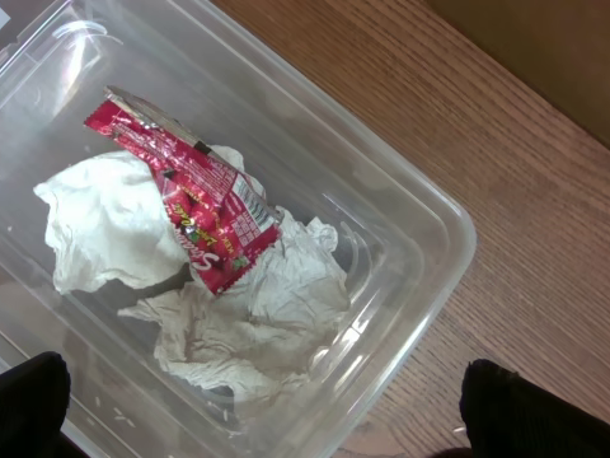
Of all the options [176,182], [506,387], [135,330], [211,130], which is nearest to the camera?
[506,387]

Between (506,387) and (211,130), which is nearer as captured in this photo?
(506,387)

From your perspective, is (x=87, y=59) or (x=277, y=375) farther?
(x=87, y=59)

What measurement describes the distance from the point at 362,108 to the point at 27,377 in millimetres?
273

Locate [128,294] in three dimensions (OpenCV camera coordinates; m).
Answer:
(-0.119, 0.044, 0.269)

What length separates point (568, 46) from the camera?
0.889ft

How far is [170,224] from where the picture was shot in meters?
0.255

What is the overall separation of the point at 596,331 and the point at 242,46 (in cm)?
29.8

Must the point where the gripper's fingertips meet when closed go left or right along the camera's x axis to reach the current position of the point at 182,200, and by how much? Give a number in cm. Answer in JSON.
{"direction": "left", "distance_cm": 6.6}

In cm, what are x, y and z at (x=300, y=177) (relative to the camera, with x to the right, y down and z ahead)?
(-0.4, -3.6, 29.3)

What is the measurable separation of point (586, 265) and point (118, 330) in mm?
327

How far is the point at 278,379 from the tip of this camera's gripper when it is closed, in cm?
16.4

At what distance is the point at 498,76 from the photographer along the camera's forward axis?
1.034ft

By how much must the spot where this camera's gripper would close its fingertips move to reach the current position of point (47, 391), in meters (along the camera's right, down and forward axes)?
(-0.045, 0.001, -0.012)

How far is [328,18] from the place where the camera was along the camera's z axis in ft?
1.017

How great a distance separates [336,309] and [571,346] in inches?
6.63

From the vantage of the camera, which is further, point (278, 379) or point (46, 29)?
point (46, 29)

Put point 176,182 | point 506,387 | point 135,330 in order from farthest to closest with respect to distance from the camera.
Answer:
point 135,330
point 176,182
point 506,387

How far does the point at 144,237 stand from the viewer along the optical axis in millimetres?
258

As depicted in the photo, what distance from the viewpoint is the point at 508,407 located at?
8.2 cm

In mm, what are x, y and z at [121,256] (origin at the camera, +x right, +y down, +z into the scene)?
(-120, 18, 260)

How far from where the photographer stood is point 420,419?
0.283 metres

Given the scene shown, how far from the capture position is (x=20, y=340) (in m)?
0.263

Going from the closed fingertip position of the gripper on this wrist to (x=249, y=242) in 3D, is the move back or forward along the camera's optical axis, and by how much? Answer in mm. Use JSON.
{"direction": "forward", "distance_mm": 142}

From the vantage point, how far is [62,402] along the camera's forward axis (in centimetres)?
8.9

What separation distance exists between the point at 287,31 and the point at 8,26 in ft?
0.643

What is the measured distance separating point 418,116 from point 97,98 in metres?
0.233
